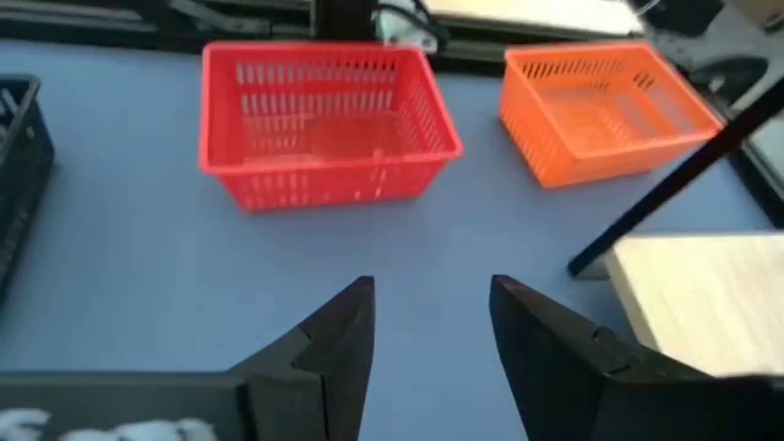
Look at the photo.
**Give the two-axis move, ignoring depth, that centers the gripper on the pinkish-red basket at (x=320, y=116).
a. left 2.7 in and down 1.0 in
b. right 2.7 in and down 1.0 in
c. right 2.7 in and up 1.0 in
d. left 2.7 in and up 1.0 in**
d.

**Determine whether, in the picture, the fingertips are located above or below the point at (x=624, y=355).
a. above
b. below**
a.

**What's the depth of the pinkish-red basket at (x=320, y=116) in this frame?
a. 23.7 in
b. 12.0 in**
b.

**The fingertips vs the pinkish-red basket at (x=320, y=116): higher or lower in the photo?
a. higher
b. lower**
b.

